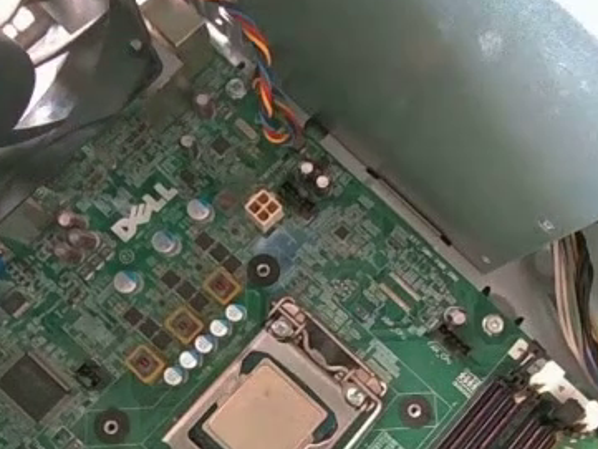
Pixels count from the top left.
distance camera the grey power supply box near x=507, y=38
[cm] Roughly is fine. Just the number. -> 13
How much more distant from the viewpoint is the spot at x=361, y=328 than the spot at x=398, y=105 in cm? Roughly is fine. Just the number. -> 4
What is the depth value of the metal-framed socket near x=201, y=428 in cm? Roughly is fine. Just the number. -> 23
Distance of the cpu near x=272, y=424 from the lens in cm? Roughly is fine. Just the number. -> 23
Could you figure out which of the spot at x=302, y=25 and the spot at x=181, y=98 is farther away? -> spot at x=181, y=98
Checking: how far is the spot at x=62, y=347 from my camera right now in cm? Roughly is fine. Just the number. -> 24
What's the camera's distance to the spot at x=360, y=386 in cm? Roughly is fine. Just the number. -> 23
